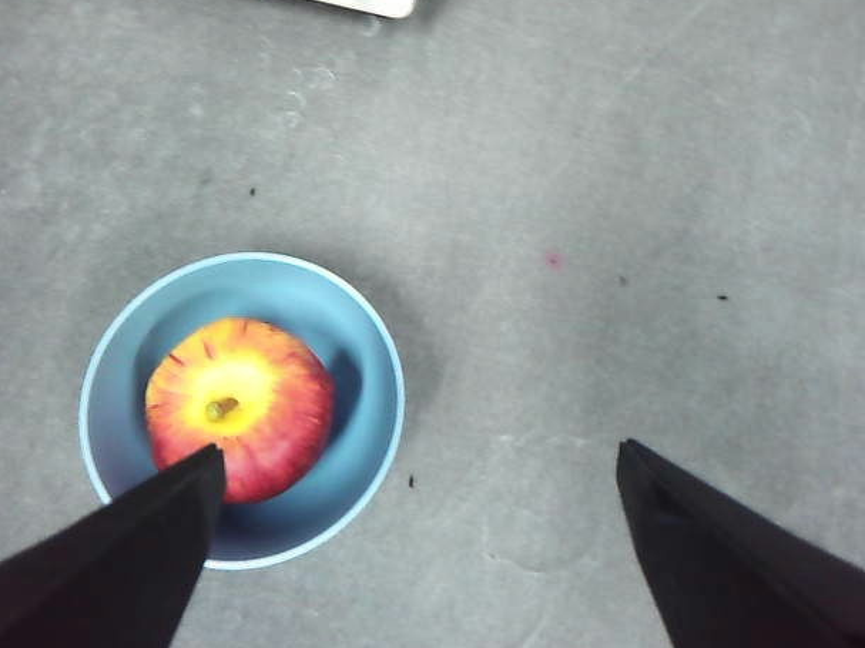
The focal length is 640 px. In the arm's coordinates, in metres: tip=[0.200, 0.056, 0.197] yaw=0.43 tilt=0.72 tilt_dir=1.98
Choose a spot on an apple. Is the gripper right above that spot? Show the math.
Apple: pixel (242, 388)
Spot straight below the gripper: (410, 509)
Gap right in the image ≈ -0.064 m
Gap up in the image ≈ 0.039 m
Image right, in the arm's axes = (cos(yaw), sin(yaw)) = (cos(0.43), sin(0.43)) = (0.909, 0.417)
Image up, in the arm's axes = (-sin(yaw), cos(yaw)) = (-0.417, 0.909)
Move = gap right × image right + gap up × image up = -0.064 × (0.909, 0.417) + 0.039 × (-0.417, 0.909) = (-0.074, 0.009) m
New position = tip + move = (0.200, 0.056) + (-0.074, 0.009) = (0.126, 0.065) m
Distance to move = √((-0.074)² + 0.009²) = 0.075 m
Lined up (within 0.02 m)? 0.075 ≥ 0.02, so no
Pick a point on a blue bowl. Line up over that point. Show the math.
Blue bowl: pixel (287, 292)
Spot straight below the gripper: (410, 509)
Gap right in the image ≈ -0.057 m
Gap up in the image ≈ 0.090 m
Image right, in the arm's axes = (cos(yaw), sin(yaw)) = (cos(0.43), sin(0.43)) = (0.909, 0.417)
Image up, in the arm's axes = (-sin(yaw), cos(yaw)) = (-0.417, 0.909)
Move = gap right × image right + gap up × image up = -0.057 × (0.909, 0.417) + 0.090 × (-0.417, 0.909) = (-0.089, 0.058) m
New position = tip + move = (0.200, 0.056) + (-0.089, 0.058) = (0.111, 0.114) m
Distance to move = √((-0.089)² + 0.058²) = 0.106 m
Already lined up (within 0.02 m)? 0.106 ≥ 0.02, so no
